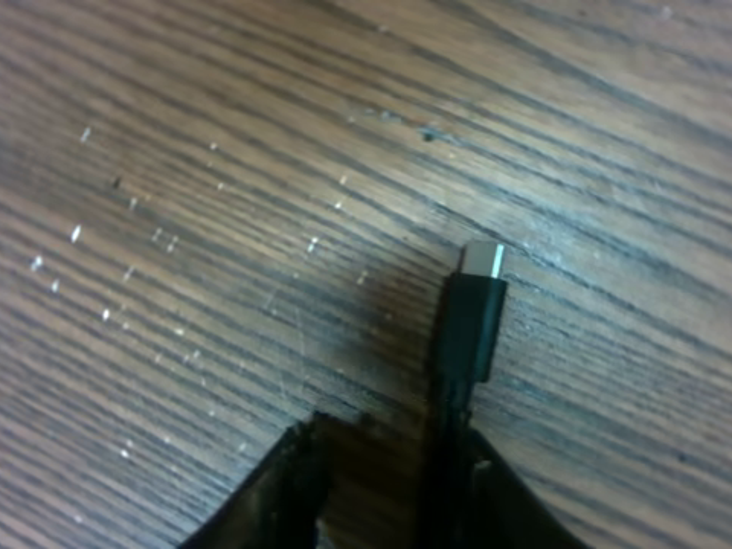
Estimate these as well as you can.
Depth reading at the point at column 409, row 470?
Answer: ~102 millimetres
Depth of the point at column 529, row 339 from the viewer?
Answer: ~102 millimetres
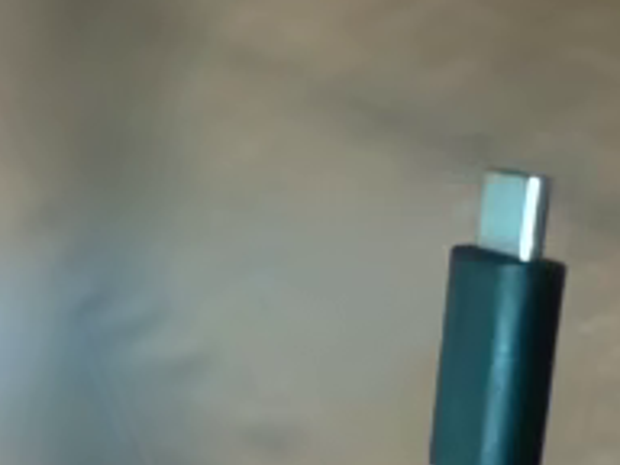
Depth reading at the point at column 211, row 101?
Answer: ~257 millimetres
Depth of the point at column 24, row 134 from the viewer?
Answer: ~384 millimetres
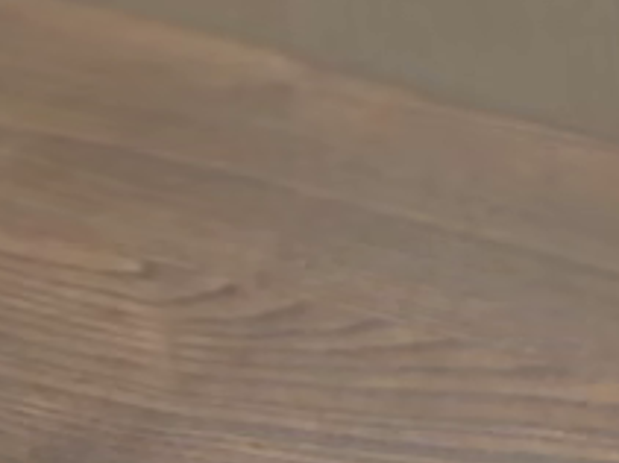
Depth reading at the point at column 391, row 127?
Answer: ~568 millimetres
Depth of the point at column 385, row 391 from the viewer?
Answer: ~370 millimetres
